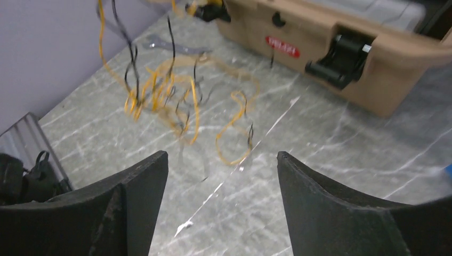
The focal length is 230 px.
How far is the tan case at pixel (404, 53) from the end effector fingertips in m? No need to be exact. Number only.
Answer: 0.23
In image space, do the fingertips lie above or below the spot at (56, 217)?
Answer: above
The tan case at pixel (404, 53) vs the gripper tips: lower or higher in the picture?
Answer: higher
